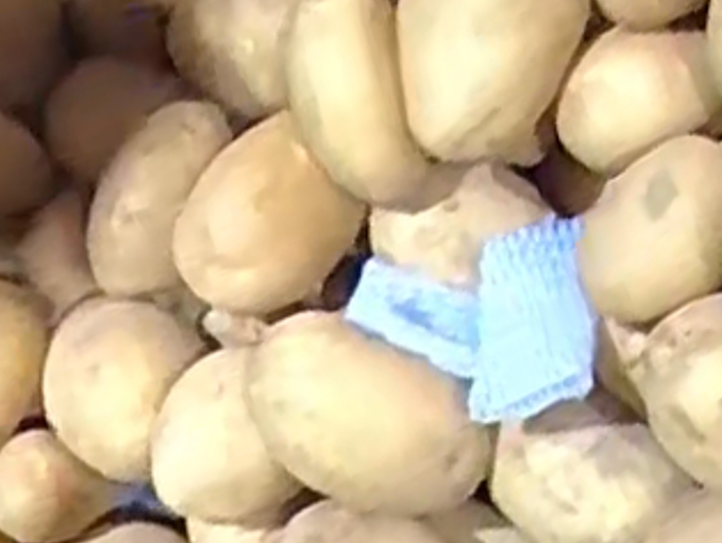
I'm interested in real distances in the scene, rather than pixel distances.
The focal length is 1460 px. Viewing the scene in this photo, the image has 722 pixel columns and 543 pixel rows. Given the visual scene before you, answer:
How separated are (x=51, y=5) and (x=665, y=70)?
376 mm

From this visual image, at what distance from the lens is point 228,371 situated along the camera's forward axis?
2.133 feet

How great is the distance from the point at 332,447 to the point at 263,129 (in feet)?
0.525

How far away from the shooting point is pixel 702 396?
517 millimetres

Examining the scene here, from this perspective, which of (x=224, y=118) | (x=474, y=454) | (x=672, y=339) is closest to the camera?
(x=672, y=339)

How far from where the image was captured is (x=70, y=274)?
2.436ft

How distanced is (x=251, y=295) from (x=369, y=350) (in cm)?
7.2

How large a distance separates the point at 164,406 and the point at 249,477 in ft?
0.167

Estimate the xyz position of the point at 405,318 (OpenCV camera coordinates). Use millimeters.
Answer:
(19, 20, 609)

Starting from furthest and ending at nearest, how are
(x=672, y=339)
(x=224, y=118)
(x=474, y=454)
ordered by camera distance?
(x=224, y=118)
(x=474, y=454)
(x=672, y=339)

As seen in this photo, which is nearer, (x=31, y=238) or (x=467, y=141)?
(x=467, y=141)

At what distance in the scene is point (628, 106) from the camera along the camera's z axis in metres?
0.608

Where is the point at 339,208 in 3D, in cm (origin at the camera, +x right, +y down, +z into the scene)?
(-0.9, -2.8, 64.0)

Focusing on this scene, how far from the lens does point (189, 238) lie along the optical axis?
65.3 centimetres

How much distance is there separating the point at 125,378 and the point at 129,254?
0.057 metres

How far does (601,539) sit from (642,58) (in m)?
0.199

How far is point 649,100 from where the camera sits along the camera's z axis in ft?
1.983

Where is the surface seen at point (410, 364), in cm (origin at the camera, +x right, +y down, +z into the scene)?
(2.0, 3.8, 60.3)

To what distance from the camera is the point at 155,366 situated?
664 mm

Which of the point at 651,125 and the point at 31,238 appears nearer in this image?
the point at 651,125

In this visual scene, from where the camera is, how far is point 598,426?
601 mm

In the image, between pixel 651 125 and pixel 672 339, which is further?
pixel 651 125

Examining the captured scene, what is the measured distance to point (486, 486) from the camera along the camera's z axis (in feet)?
2.070
